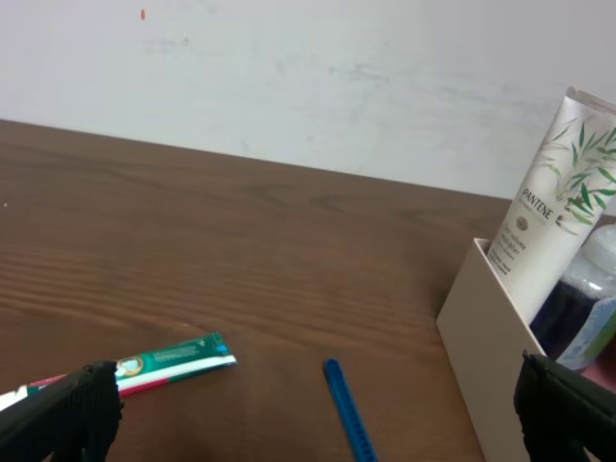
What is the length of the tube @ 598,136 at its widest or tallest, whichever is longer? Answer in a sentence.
The real-world length of the tube @ 598,136 comes to approximately 12.4 centimeters.
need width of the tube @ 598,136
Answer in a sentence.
The physical width of the tube @ 598,136 comes out to 5.1 centimeters.
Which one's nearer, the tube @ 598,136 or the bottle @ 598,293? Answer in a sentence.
Of the two, the tube @ 598,136 and the bottle @ 598,293, the one nearest the camera is the tube.
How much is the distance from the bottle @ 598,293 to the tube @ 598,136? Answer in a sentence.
distance from the bottle @ 598,293 to the tube @ 598,136 is roughly 11.0 centimeters
